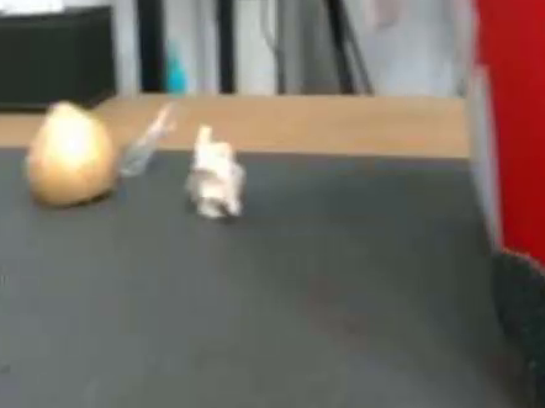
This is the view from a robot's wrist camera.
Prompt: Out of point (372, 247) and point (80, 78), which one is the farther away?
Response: point (80, 78)

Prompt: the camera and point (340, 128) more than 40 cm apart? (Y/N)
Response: Y

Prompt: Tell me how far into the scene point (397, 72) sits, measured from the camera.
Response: approximately 300.9 cm

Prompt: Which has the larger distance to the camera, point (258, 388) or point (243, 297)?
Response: point (243, 297)

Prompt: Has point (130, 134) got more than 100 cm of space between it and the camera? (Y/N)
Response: N

